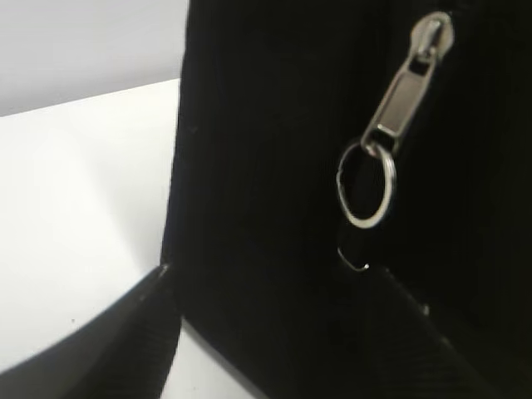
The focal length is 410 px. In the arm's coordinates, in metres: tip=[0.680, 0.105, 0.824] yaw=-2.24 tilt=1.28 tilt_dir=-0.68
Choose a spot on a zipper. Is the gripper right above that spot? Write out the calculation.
Zipper: at (407, 92)
Spot straight below the gripper: (269, 376)
Offset right in the image ≈ 0.031 m
Offset up in the image ≈ 0.017 m
Image right, in the arm's axes = (cos(yaw), sin(yaw)) = (cos(-2.24), sin(-2.24)) = (-0.620, -0.784)
Image up, in the arm's axes = (-sin(yaw), cos(yaw)) = (0.784, -0.620)
Move = offset right × image right + offset up × image up = 0.031 × (-0.620, -0.784) + 0.017 × (0.784, -0.620) = (-0.006, -0.035) m
New position = tip + move = (0.680, 0.105) + (-0.006, -0.035) = (0.674, 0.070) m
Distance to move = √((-0.006)² + (-0.035)²) = 0.036 m
Lined up (within 0.02 m)? 0.036 ≥ 0.02, so no
